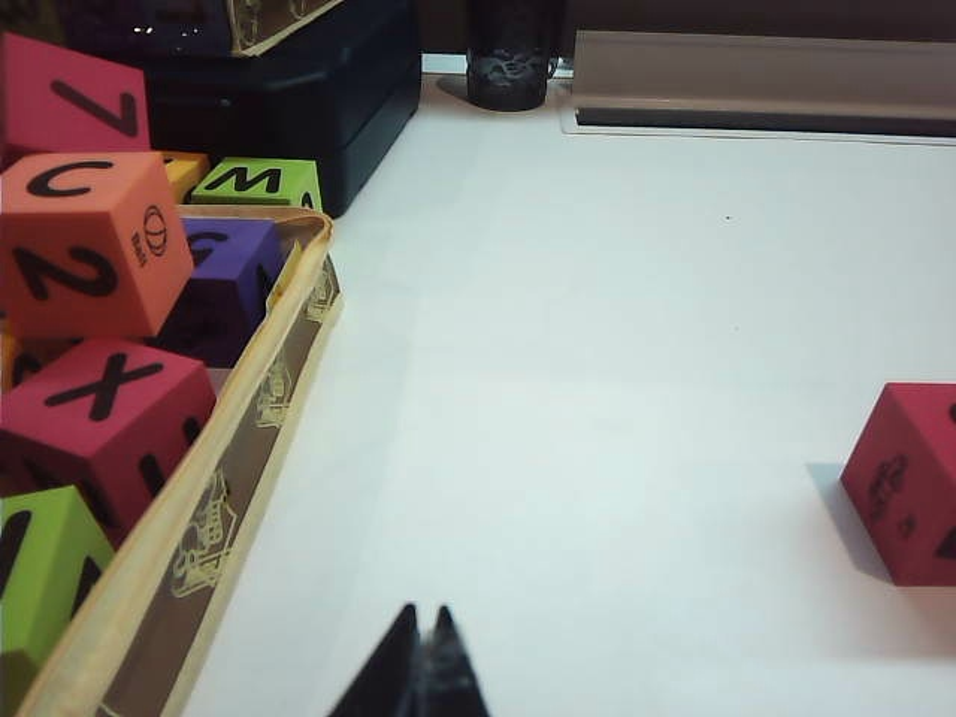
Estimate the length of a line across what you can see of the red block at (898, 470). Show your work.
Actual span ~ 6.9 cm
Endpoints: (898, 384), (898, 583)
Span in the image = 583 - 384 = 199 px
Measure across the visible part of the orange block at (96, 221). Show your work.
Actual span ~ 6.6 cm
Endpoints: (96, 154), (96, 335)
Span in the image = 335 - 154 = 181 px
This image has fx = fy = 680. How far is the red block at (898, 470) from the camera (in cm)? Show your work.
Distance from the camera = focal length * actual span / span in the image = 680 * 6.9 / 199 = 23.6 cm
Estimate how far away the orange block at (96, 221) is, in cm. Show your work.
Distance from the camera = focal length * actual span / span in the image = 680 * 6.6 / 181 = 24.8 cm
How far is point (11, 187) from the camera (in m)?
0.230
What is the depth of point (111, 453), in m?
0.202
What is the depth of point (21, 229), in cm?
22.0
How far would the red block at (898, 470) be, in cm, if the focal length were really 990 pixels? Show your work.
Distance from the camera = focal length * actual span / span in the image = 990 * 6.9 / 199 = 34.3 cm
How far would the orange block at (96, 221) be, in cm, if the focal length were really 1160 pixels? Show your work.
Distance from the camera = focal length * actual span / span in the image = 1160 * 6.6 / 181 = 42.3 cm
